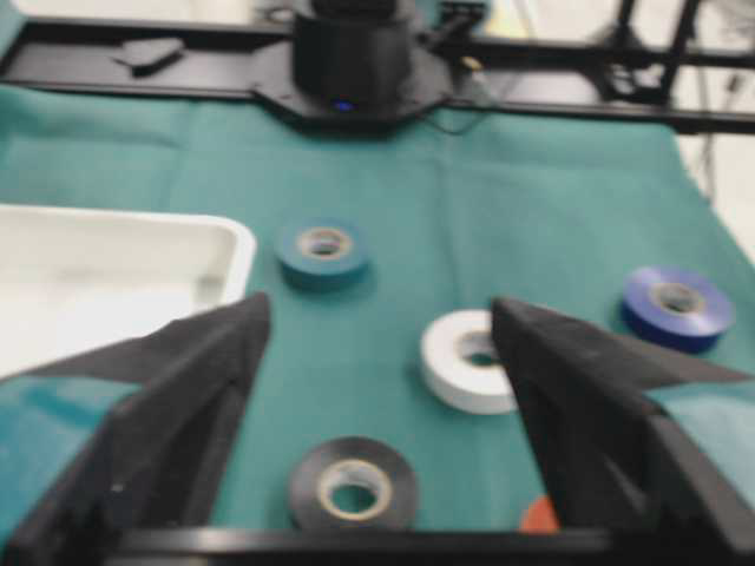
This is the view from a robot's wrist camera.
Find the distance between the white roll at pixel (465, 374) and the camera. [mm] The range from the camera to the white roll at pixel (465, 374) is 469 mm.
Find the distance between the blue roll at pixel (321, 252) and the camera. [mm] The range from the camera to the blue roll at pixel (321, 252) is 571 mm.
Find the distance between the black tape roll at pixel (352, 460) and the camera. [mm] The range from the camera to the black tape roll at pixel (352, 460) is 414 mm.
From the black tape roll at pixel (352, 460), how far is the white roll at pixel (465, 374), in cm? The distance from the black tape roll at pixel (352, 460) to the white roll at pixel (465, 374) is 9.8 cm.
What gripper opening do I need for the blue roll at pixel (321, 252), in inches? Side to side, the width of the blue roll at pixel (321, 252) is about 2.6 in.
